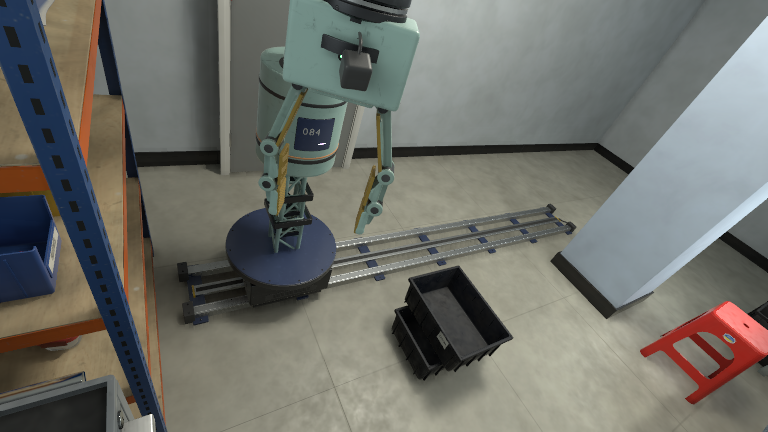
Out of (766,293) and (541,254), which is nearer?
(541,254)

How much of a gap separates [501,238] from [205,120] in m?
2.102

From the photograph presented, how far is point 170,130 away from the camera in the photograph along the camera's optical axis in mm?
2053

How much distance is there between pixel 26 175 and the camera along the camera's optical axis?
1.473 feet

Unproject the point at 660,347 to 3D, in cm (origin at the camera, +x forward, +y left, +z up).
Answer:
(202.2, -157.6, -74.9)

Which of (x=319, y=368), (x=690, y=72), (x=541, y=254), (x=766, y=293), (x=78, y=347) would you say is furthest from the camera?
(x=690, y=72)

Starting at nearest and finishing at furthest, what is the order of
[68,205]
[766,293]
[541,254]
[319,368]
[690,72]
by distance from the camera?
1. [68,205]
2. [319,368]
3. [541,254]
4. [766,293]
5. [690,72]

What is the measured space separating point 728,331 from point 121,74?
329.5 cm

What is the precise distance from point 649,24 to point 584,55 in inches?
30.61

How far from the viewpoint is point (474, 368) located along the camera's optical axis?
1.722 metres

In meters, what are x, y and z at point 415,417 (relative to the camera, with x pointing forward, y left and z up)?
(1.474, -0.131, -0.837)

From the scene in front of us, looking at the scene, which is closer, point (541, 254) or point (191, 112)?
point (191, 112)

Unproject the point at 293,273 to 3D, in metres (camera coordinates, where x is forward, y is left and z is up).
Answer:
(1.523, 0.388, -0.247)

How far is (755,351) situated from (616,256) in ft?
2.337

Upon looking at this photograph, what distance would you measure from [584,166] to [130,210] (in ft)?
14.070

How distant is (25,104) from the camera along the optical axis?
39.8cm

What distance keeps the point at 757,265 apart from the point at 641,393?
2721 millimetres

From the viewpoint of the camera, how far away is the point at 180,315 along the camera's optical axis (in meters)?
1.519

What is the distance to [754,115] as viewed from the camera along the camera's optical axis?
1.589 m

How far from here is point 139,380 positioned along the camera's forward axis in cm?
84.8

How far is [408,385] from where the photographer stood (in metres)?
1.567

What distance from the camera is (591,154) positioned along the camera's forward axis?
4433mm

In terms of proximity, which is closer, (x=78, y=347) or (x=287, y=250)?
(x=78, y=347)
